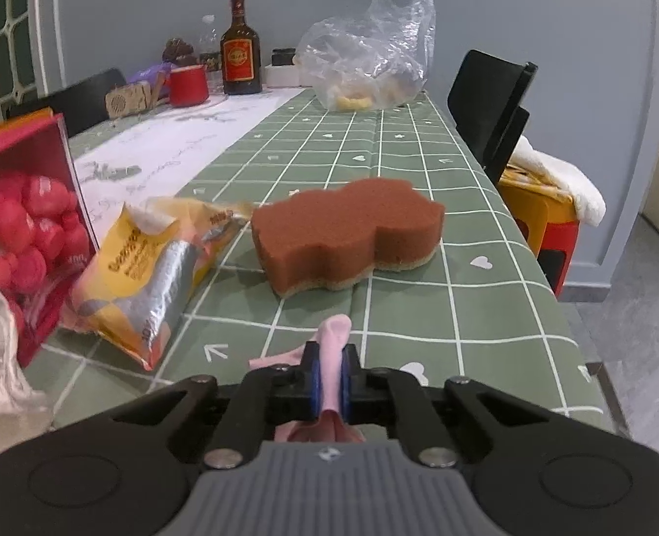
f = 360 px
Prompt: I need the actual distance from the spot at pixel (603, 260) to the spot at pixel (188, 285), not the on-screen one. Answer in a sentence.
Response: Measured in 3D, the distance from the spot at pixel (603, 260) to the spot at pixel (188, 285) is 1525 millimetres.

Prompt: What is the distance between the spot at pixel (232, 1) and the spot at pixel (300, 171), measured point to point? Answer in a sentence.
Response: From the spot at pixel (232, 1) to the spot at pixel (300, 171) it is 645 millimetres.

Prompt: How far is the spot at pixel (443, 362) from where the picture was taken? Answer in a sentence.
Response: The depth of the spot at pixel (443, 362) is 170 millimetres.

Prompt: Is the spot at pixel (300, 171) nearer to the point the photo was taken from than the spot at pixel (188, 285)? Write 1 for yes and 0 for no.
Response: 0

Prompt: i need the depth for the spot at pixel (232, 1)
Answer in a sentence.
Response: The spot at pixel (232, 1) is at a depth of 678 millimetres.

